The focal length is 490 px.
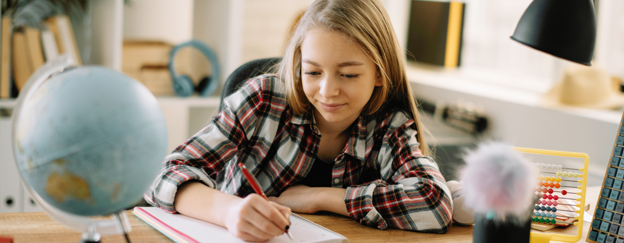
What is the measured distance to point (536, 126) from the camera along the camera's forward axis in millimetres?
2453

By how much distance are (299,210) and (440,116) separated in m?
2.28

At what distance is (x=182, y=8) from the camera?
2535 mm

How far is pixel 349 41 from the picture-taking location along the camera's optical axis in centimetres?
99

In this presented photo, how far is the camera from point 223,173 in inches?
49.5

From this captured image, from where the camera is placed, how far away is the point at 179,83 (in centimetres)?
220

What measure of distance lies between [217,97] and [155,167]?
1.70 metres

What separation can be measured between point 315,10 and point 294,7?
6.96 ft

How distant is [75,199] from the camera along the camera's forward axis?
0.59 meters

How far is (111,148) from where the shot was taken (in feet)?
1.91

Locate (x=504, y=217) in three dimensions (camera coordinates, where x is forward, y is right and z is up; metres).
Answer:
(0.63, 0.24, -0.12)

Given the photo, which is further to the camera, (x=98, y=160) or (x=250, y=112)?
(x=250, y=112)

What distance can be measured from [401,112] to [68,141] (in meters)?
0.77

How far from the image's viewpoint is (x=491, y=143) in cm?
64

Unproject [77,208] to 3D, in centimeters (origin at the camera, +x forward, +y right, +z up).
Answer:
(60, -29, -11)

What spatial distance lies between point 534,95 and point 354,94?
2.08 meters

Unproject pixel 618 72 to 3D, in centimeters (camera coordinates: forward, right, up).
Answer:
(236, 147, 23)

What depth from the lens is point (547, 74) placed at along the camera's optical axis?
9.32 ft

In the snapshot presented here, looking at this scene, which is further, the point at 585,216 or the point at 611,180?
the point at 585,216

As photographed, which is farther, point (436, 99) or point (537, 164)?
point (436, 99)

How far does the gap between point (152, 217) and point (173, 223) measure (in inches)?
2.1

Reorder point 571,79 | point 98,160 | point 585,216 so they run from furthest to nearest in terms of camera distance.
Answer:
point 571,79, point 585,216, point 98,160

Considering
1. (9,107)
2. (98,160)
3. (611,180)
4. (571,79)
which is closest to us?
(98,160)
